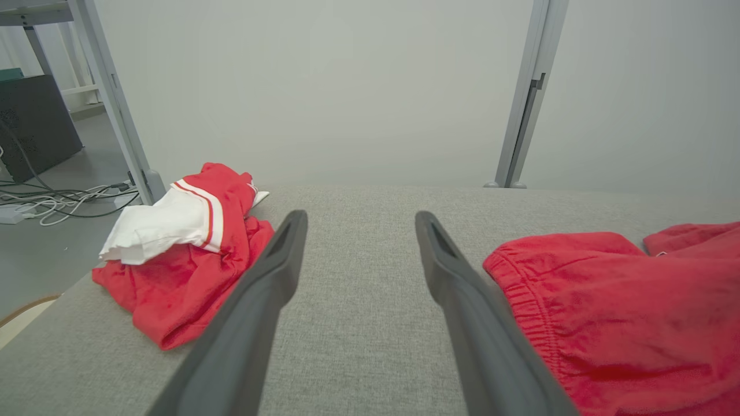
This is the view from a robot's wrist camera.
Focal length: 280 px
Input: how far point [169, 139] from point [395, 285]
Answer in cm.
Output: Around 79.8 cm, point to point.
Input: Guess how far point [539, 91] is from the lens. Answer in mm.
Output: Roughly 614 mm.
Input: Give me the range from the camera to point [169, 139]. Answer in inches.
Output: Point [169, 139] sits about 29.7 in away.
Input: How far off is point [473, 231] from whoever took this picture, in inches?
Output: Maybe 12.5 in.
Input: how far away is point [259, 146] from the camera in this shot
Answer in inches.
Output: 29.0 in, roughly.
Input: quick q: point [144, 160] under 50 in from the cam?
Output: Yes.
